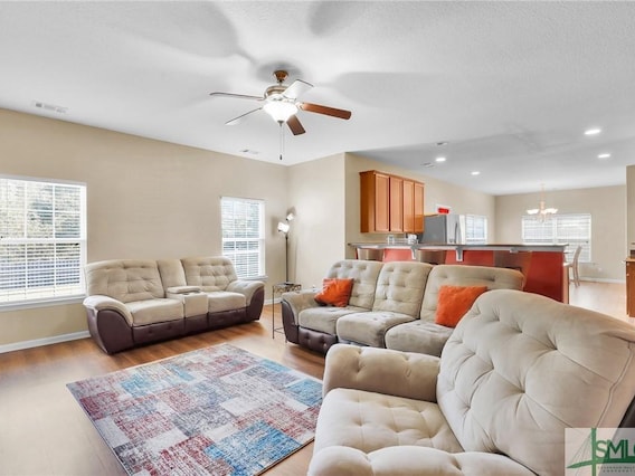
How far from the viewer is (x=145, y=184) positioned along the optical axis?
15.5 feet

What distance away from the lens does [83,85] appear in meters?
3.10

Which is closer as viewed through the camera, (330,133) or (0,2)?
(0,2)

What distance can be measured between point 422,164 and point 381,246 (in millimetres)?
2323

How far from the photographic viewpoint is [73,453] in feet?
6.52

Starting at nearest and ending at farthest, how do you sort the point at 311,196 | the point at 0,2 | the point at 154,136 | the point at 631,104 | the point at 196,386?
the point at 0,2, the point at 196,386, the point at 631,104, the point at 154,136, the point at 311,196

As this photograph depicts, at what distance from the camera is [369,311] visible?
359 centimetres

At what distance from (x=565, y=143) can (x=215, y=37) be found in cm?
528

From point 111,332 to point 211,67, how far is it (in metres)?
2.91

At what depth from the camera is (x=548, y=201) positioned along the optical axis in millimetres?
9912

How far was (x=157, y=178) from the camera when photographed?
484 centimetres

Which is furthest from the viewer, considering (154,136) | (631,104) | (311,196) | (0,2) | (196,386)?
(311,196)

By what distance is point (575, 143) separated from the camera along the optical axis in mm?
4961

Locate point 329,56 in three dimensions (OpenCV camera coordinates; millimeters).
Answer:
(96, -1446, 2581)

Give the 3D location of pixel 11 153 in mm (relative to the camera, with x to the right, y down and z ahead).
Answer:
(-3474, -961, 3743)

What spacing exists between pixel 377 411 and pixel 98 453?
5.74ft

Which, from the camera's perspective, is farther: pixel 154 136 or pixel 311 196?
pixel 311 196

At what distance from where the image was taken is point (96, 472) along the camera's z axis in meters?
1.83

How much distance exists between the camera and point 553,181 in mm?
8224

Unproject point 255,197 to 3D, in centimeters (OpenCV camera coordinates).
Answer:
(-114, -76, 603)

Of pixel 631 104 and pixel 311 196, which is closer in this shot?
pixel 631 104

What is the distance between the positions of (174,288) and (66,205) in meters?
1.68

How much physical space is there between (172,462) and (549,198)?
1157 cm
